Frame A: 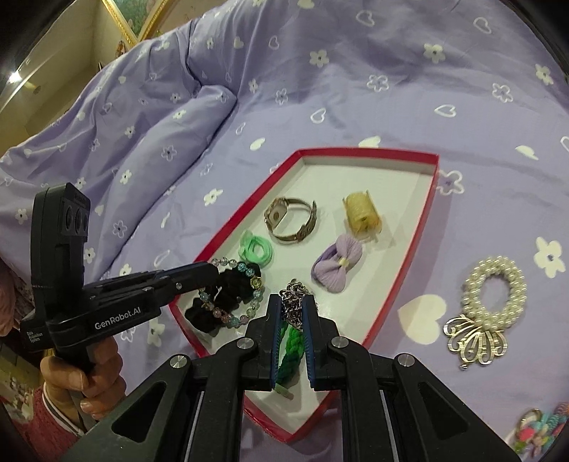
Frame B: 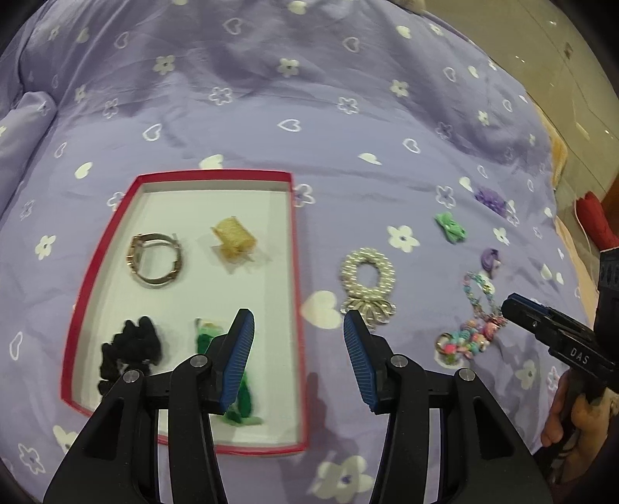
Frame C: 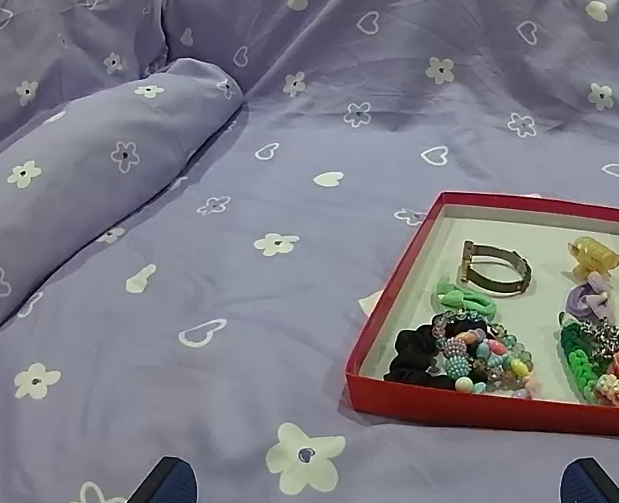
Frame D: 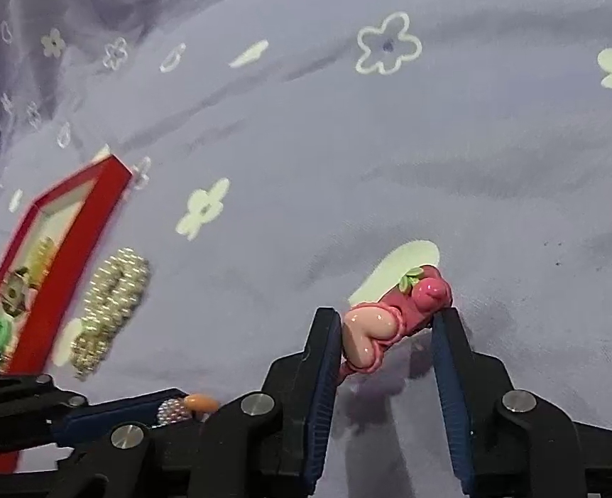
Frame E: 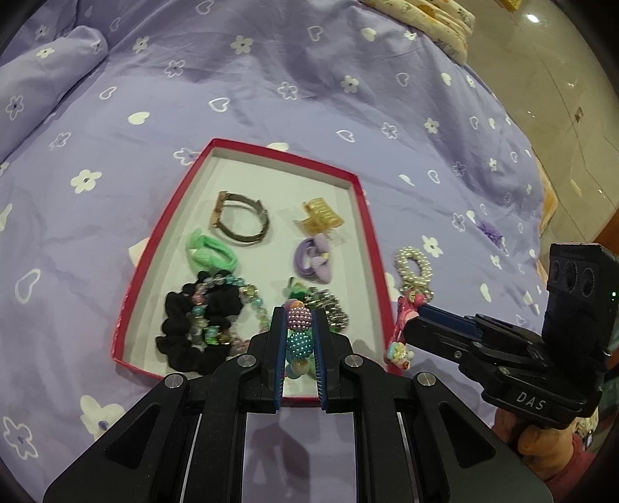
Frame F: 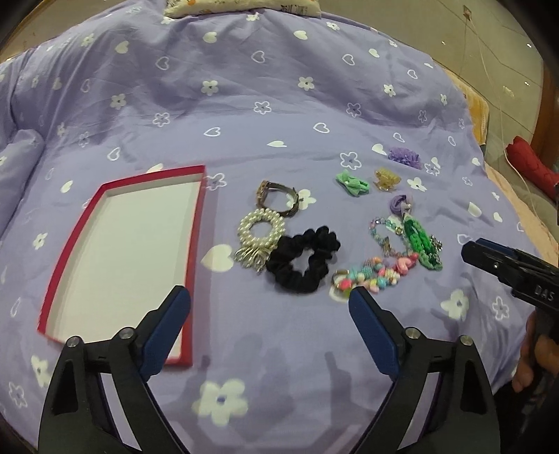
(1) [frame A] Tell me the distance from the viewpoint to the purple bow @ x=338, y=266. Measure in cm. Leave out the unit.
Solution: 17.7
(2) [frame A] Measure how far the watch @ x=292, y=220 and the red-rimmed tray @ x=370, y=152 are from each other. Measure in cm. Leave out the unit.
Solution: 13.2
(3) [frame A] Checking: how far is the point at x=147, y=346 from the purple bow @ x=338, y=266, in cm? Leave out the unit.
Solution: 26.6
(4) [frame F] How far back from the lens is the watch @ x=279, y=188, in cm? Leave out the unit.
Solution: 31.7
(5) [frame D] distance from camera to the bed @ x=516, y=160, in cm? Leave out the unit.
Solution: 15.4
